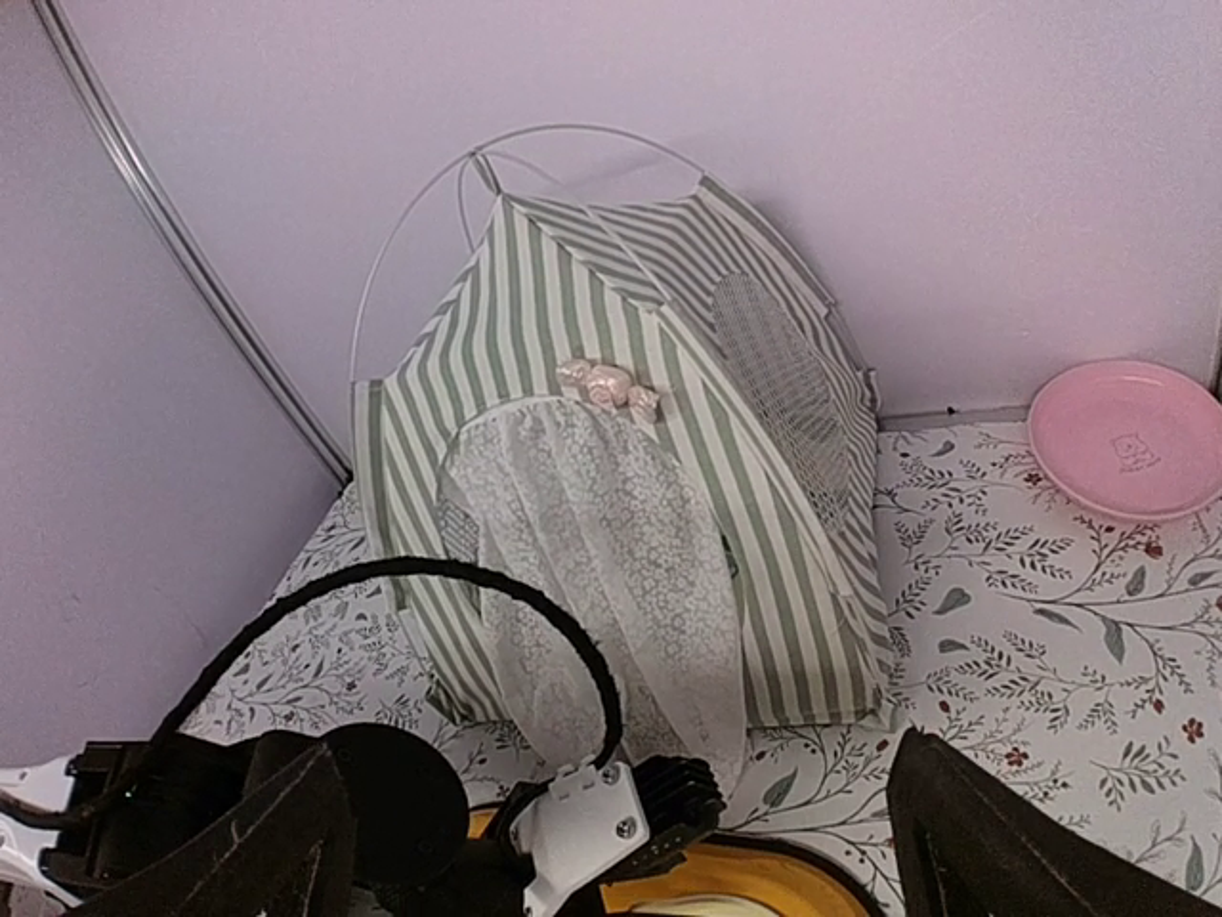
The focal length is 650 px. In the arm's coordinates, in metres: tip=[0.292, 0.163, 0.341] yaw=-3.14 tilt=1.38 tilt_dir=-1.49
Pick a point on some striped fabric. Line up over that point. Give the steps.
Striped fabric: pixel (548, 291)
Where the gripper would land: below the picture
Error right in the picture ≈ -0.051 m
Error up in the picture ≈ 0.294 m
Picture right, in the arm's axes = (cos(yaw), sin(yaw)) = (cos(-3.14), sin(-3.14)) = (-1.000, -0.002)
Picture up, in the arm's axes = (-sin(yaw), cos(yaw)) = (0.002, -1.000)
Move = error right · picture right + error up · picture up = -0.051 · (-1.000, -0.002) + 0.294 · (0.002, -1.000) = (0.052, -0.294) m
New position = tip + move = (0.292, 0.163) + (0.052, -0.294) = (0.344, -0.131) m
Length of the move = √(0.052² + (-0.294)²) = 0.299 m
Lined up to begin with (within 0.02 m)? 0.299 ≥ 0.02, so no
